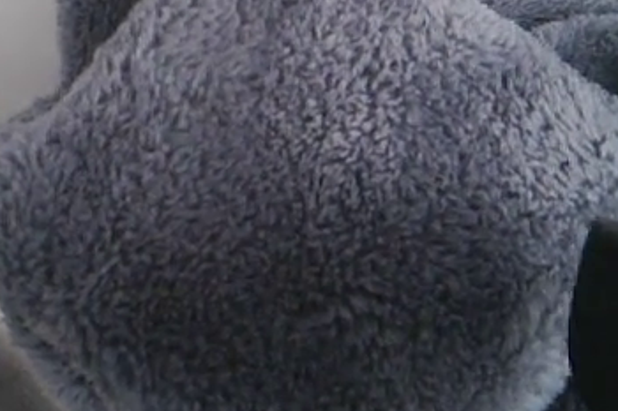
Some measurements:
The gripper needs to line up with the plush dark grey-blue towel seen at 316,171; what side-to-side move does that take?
1.6 centimetres to the right
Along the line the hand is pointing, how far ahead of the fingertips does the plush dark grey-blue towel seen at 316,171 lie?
2.4 centimetres
